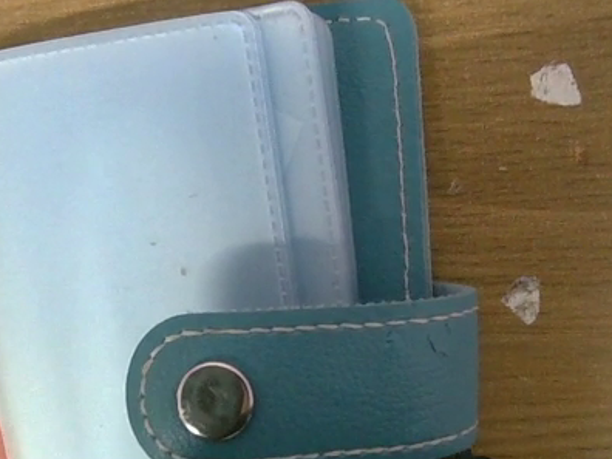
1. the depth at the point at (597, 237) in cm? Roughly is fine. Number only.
9
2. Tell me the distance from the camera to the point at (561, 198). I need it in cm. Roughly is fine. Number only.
9
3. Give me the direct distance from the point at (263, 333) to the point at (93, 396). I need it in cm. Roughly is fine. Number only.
4
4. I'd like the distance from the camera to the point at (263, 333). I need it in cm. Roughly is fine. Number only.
7
